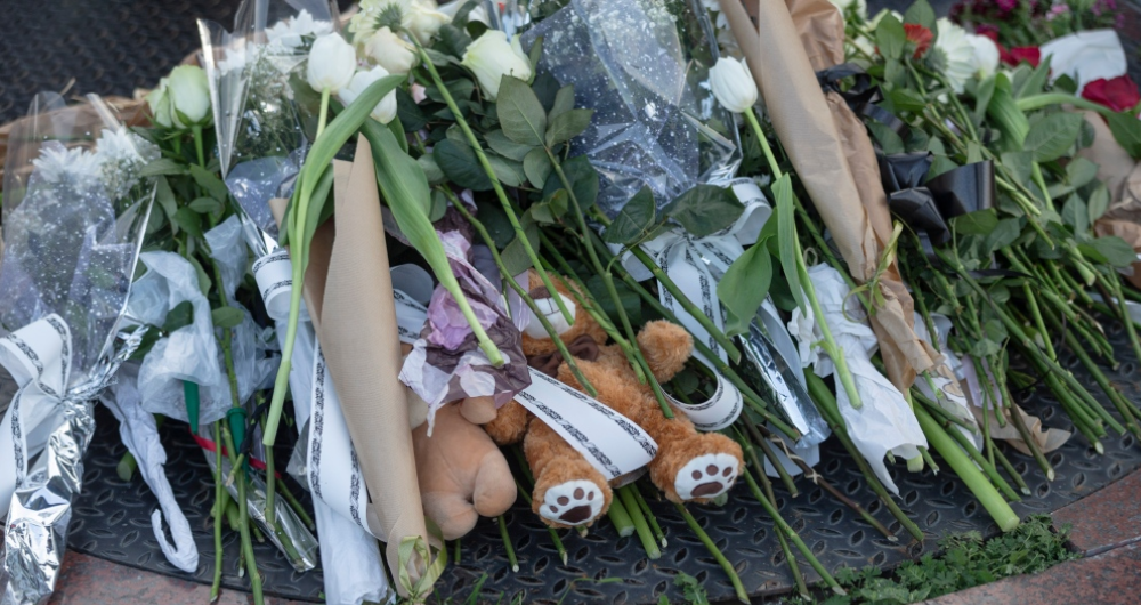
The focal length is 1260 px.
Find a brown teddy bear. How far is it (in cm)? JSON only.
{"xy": [623, 395], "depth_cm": 120.9}
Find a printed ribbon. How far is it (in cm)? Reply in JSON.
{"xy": [702, 290], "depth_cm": 128.7}
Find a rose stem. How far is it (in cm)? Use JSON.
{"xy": [491, 177], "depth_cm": 121.5}
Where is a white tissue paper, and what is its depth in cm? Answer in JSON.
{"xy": [871, 385], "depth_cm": 122.4}
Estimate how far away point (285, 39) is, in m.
1.353
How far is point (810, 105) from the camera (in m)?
1.276
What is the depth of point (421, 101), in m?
1.359
